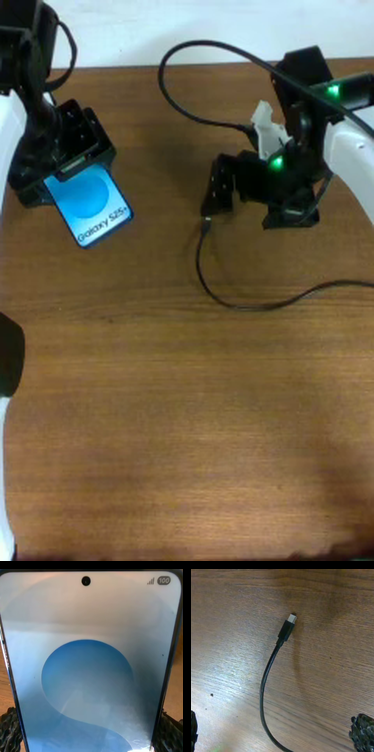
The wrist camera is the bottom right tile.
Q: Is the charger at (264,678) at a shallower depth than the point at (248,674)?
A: yes
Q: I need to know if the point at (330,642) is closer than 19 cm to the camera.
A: yes
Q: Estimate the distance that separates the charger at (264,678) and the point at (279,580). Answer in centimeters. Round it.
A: roughly 10 cm
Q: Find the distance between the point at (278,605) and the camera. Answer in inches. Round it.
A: roughly 6 in
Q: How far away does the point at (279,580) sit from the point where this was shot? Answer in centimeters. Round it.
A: roughly 15 cm
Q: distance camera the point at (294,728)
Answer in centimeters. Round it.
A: roughly 21 cm
